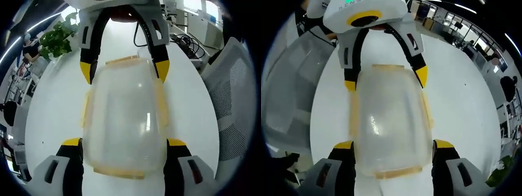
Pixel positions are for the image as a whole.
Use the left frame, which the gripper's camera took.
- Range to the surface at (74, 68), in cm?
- 33.2 centimetres
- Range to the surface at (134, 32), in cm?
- 34.8 centimetres
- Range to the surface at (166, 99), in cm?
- 17.2 centimetres
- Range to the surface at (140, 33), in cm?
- 33.4 centimetres
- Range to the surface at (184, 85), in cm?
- 17.4 centimetres
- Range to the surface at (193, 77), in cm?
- 17.5 centimetres
